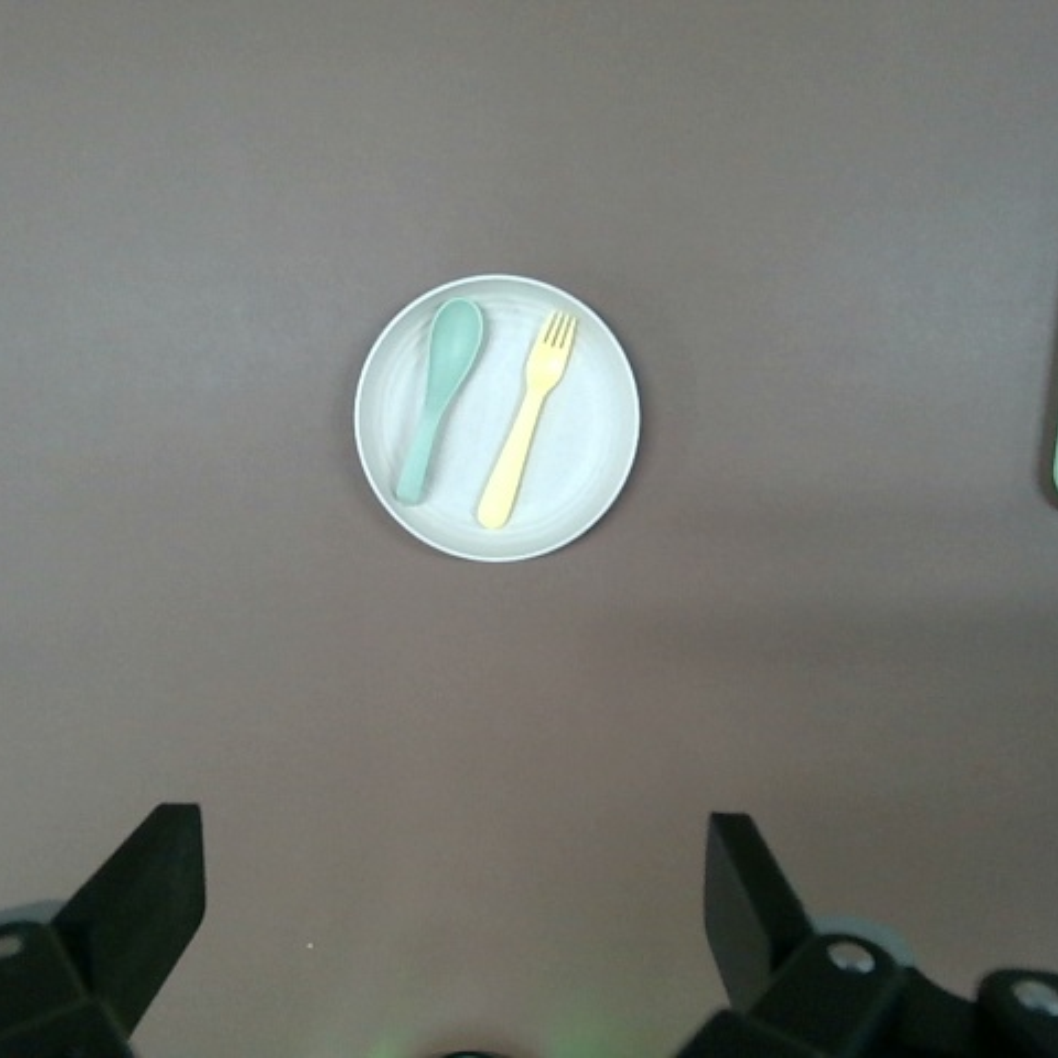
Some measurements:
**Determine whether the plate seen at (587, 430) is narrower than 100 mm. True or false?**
false

